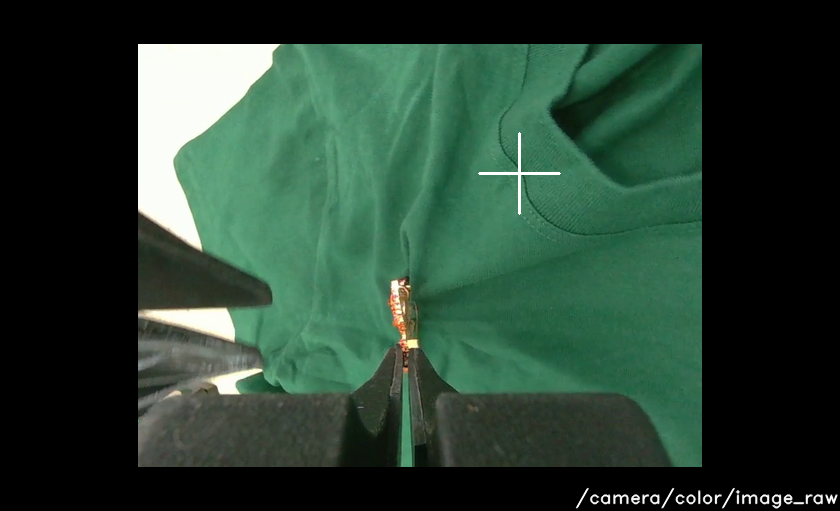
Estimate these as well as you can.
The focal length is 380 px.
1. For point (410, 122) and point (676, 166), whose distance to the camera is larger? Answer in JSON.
{"answer": "point (410, 122)"}
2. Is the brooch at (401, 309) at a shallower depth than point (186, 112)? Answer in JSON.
{"answer": true}
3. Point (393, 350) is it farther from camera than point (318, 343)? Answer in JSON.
{"answer": false}
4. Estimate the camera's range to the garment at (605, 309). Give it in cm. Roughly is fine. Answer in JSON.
{"answer_cm": 14}
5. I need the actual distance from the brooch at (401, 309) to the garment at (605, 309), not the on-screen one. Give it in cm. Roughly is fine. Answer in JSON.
{"answer_cm": 8}
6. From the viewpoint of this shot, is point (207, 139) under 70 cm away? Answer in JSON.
{"answer": true}
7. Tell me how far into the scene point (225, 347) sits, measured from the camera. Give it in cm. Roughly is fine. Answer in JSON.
{"answer_cm": 15}
